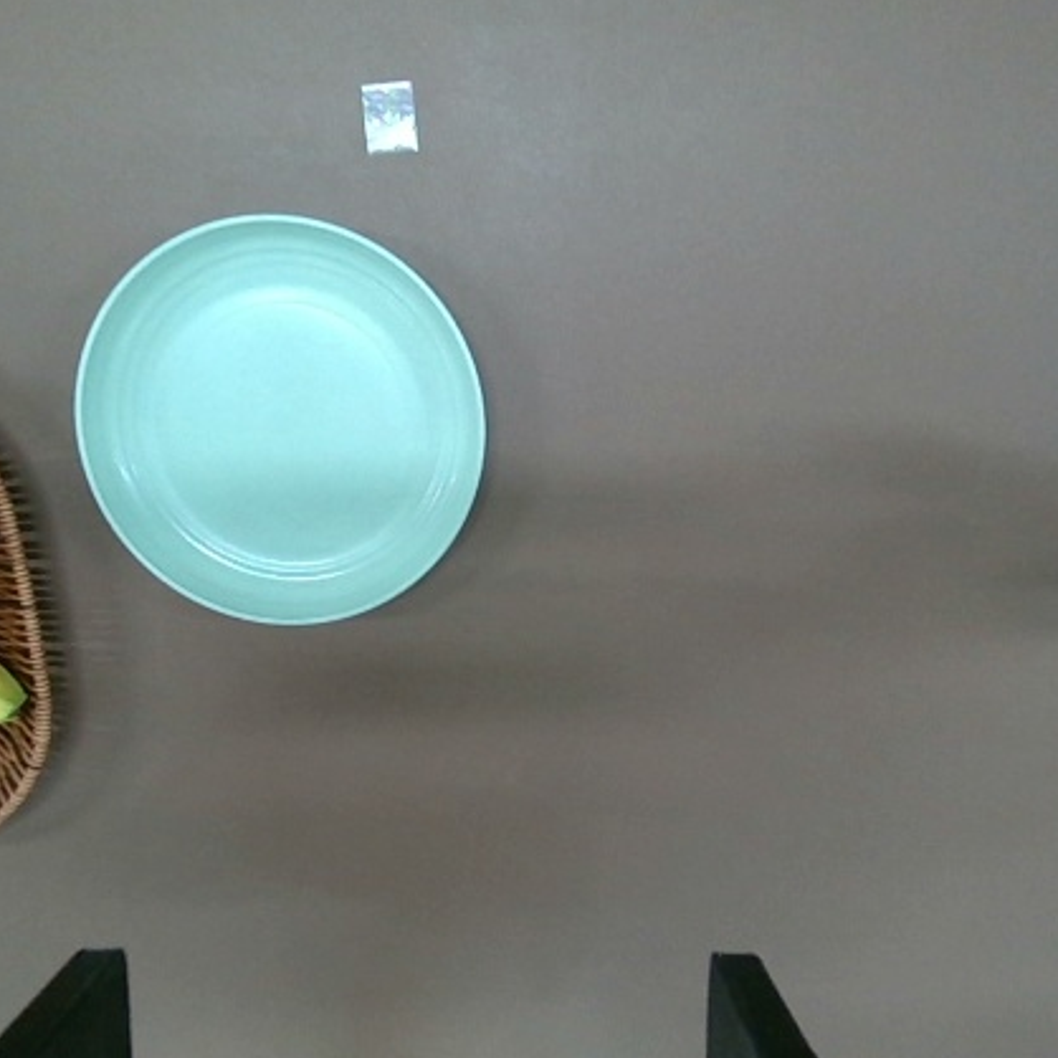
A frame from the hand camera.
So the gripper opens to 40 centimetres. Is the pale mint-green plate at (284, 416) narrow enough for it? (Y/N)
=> Y
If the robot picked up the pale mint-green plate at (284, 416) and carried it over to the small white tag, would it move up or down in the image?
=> up
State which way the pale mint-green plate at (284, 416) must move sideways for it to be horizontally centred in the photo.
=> right
